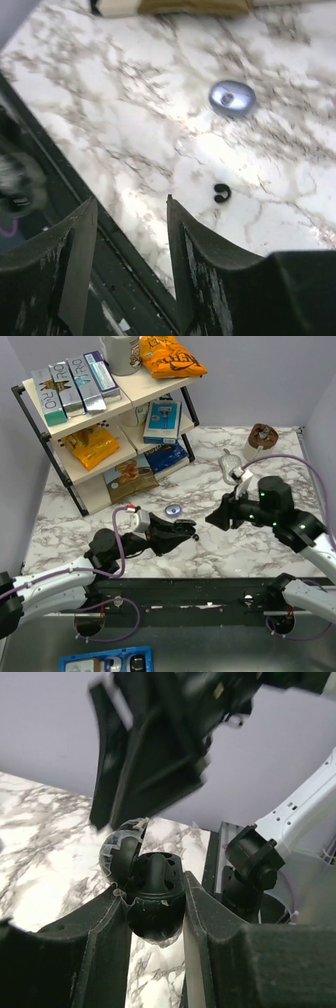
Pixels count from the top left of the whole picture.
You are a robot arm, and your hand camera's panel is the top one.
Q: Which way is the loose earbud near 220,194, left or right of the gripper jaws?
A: right
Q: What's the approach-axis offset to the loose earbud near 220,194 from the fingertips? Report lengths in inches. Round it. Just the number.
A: 5
